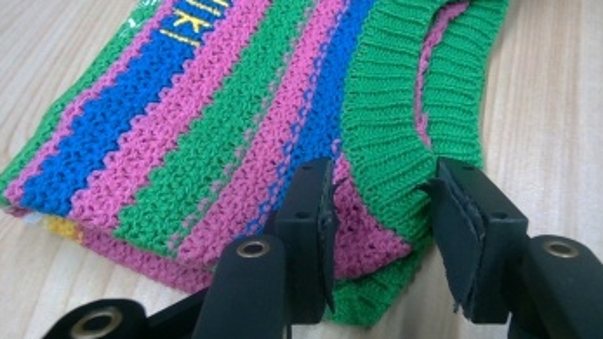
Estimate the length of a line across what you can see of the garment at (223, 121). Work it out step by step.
True size ≈ 13.0 cm
Opposite edges: (62, 94), (482, 165)
Size in pixels = √((482 − 62)² + (165 − 94)²) = 426 px
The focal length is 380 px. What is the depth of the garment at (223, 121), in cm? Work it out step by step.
Depth = focal length × true size / size in pixels = 380 × 13.0 / 426 = 11.6 cm
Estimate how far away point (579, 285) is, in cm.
6.0
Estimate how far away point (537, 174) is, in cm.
11.8
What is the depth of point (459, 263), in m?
0.081
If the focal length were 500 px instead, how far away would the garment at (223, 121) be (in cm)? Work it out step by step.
Depth = focal length × true size / size in pixels = 500 × 13.0 / 426 = 15.3 cm
